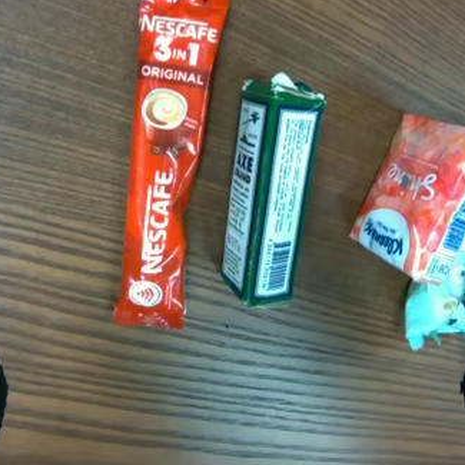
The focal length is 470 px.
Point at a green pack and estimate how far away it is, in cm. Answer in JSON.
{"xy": [268, 186], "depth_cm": 19.1}
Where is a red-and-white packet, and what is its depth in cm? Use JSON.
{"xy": [429, 208], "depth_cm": 21.3}
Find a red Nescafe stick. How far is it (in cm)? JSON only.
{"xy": [168, 138], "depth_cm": 19.2}
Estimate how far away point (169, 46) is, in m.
0.182
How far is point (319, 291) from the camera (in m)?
0.265
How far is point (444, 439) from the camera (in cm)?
36.5
